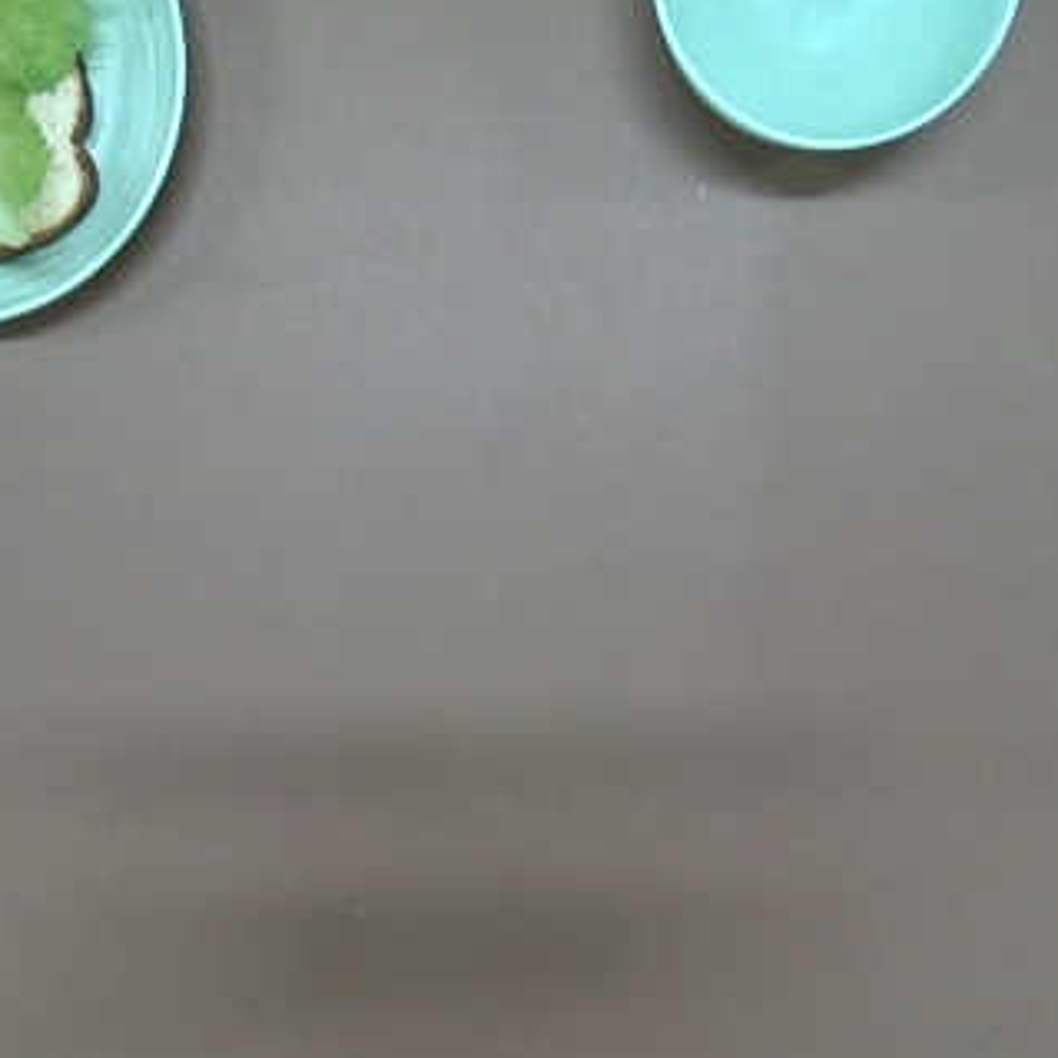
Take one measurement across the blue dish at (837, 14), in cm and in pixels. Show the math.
Real size ≈ 12.8 cm
Opposite edges: (658, 16), (1013, 16)
Size in pixels = 1013 - 658 = 355 px
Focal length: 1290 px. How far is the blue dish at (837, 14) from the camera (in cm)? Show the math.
Depth = focal length × real size / size in pixels = 1290 × 12.8 / 355 = 46.5 cm
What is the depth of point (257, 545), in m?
0.542
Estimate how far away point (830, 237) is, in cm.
52.1
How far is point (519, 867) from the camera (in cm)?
56.6
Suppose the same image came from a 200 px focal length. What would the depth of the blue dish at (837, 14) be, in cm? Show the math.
Depth = focal length × real size / size in pixels = 200 × 12.8 / 355 = 7.2 cm
